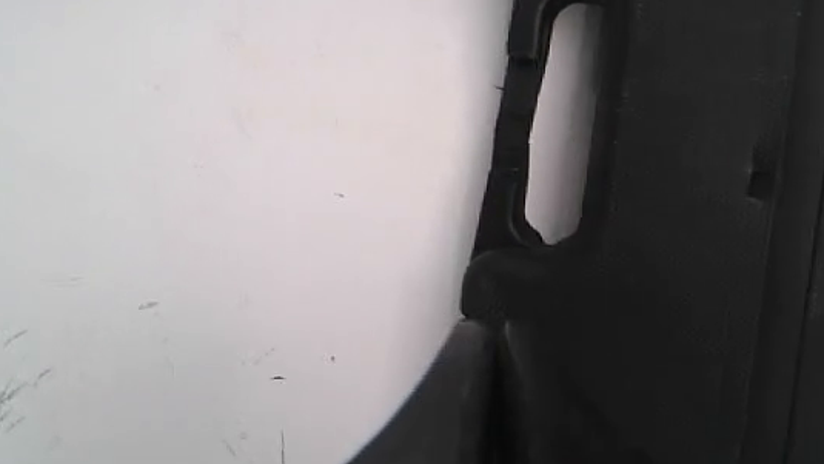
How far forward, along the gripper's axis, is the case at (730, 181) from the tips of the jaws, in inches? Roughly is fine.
5 inches
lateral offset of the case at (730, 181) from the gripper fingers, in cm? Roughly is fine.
8 centimetres right
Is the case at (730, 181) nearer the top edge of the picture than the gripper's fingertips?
yes
